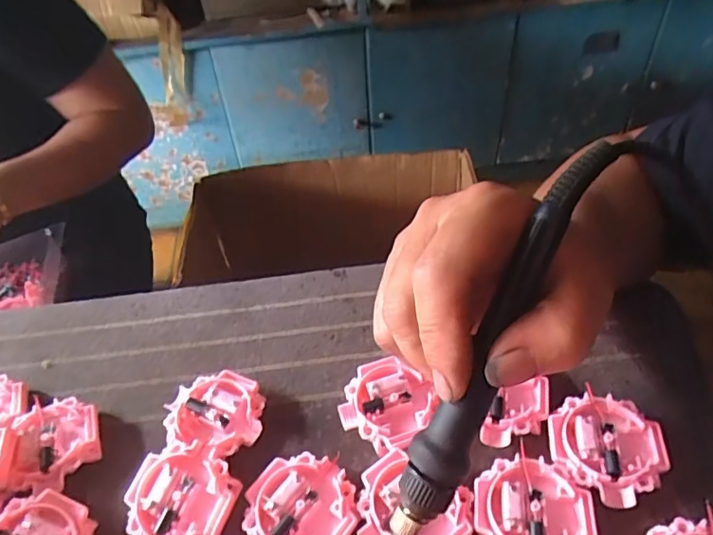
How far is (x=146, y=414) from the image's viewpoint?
0.313 meters

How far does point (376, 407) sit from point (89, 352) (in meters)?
0.196

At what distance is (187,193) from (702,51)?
1.332 m

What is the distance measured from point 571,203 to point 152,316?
11.25 inches

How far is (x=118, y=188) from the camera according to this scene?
2.807 ft

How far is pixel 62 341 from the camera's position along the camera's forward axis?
1.178ft

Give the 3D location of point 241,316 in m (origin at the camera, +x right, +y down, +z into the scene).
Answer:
(-0.078, 0.033, 0.363)

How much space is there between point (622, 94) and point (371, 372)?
129.2 centimetres

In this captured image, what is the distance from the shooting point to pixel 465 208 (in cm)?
19.5

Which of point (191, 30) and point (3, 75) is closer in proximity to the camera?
point (3, 75)

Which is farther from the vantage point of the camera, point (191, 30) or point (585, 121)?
point (585, 121)

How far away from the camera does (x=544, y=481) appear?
0.260m

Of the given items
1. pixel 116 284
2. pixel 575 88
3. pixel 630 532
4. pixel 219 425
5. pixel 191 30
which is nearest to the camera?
pixel 630 532

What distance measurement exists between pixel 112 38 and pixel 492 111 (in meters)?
0.906

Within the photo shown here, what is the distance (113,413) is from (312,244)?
0.575 m

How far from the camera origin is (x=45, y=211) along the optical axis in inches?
26.93

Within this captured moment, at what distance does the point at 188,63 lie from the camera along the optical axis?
3.705 feet

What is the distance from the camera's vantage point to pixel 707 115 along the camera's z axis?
326 mm

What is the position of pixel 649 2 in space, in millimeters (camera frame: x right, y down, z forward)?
(661, -597, 1213)

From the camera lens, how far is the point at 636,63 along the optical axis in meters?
1.283

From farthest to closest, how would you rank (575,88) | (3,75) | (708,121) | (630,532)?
(575,88), (3,75), (708,121), (630,532)

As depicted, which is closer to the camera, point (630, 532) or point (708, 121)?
point (630, 532)

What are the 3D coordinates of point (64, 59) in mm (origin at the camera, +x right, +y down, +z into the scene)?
(-401, -287, 742)
